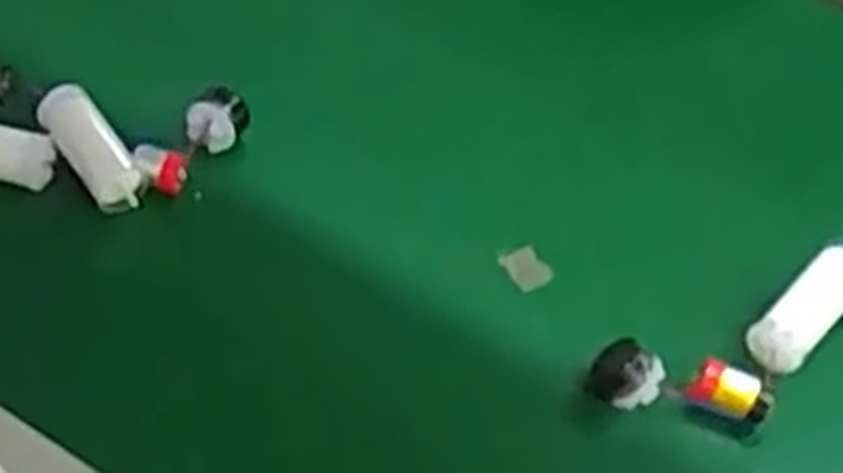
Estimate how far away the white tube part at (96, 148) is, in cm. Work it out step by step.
Opposite edges: (49, 89), (136, 207)
Real size ≈ 5.6 cm
Apparent size = √((136 - 49)² + (207 - 89)²) = 147 px
Focal length ≈ 1300 px
Distance from the camera = focal length × real size / apparent size = 1300 × 5.6 / 147 = 49.5 cm
